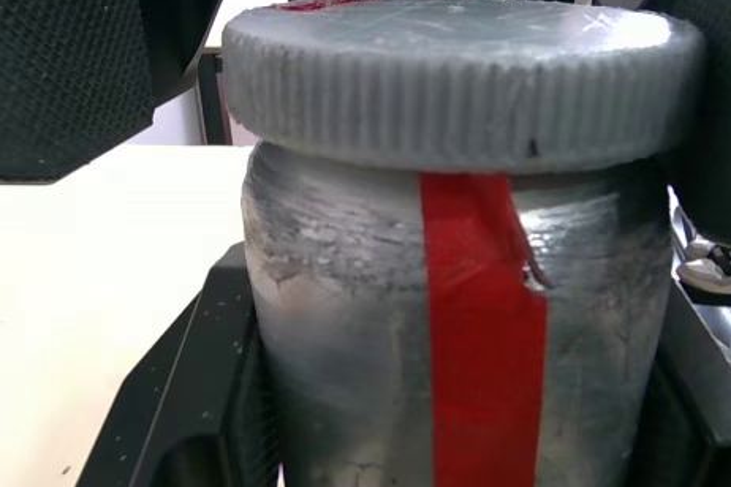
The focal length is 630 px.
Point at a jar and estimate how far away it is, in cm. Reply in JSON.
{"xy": [451, 385], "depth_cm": 5.8}
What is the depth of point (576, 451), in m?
0.061
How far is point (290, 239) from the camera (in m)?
0.060
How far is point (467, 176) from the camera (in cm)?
5.4
